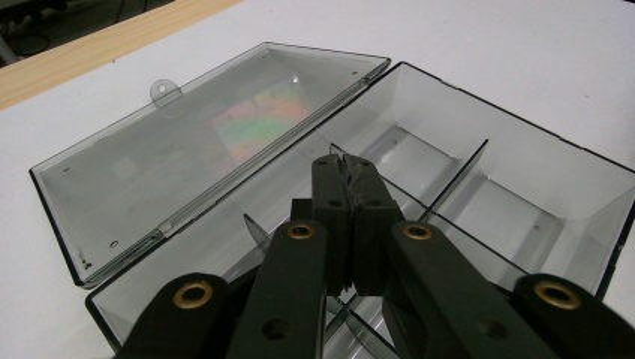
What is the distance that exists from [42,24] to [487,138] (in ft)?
6.577

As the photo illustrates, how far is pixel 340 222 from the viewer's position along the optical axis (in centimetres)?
8.3

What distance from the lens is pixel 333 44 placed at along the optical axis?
274mm

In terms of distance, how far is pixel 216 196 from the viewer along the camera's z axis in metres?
0.128

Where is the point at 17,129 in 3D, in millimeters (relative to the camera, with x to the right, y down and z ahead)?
(-198, -33, 213)

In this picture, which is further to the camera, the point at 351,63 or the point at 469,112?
the point at 351,63

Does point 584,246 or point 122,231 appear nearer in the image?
point 584,246

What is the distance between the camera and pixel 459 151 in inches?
7.62

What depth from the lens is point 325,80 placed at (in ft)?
0.797

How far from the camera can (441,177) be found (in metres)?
0.190

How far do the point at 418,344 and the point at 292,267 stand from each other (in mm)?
31

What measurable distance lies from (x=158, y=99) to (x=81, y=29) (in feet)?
5.529

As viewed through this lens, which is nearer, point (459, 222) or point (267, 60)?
point (459, 222)

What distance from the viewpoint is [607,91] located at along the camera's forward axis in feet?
0.786

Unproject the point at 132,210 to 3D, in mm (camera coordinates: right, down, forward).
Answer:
(-101, 17, 176)

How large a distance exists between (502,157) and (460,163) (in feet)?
0.082

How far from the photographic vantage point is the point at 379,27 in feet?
0.953

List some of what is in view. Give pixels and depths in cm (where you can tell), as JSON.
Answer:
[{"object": "dividers", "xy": [450, 183]}, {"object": "lid", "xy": [202, 150], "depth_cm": 20.2}]
